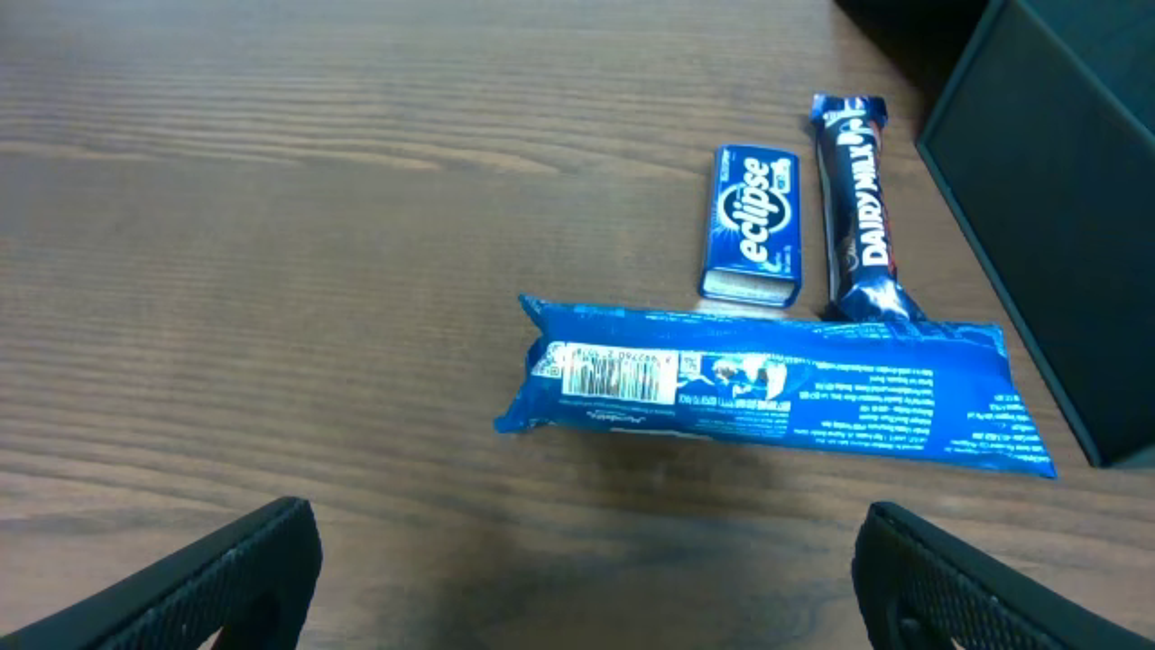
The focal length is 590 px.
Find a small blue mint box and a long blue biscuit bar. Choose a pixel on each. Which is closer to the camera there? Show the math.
Small blue mint box: at (751, 268), depth ≈ 23.4 cm
Long blue biscuit bar: at (885, 389), depth ≈ 18.4 cm
Depths: 18.4 < 23.4
Answer: long blue biscuit bar
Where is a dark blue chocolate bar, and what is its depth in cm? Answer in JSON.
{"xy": [868, 295], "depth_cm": 22.2}
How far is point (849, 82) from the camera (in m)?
0.342
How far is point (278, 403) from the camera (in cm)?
22.8
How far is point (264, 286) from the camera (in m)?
0.262
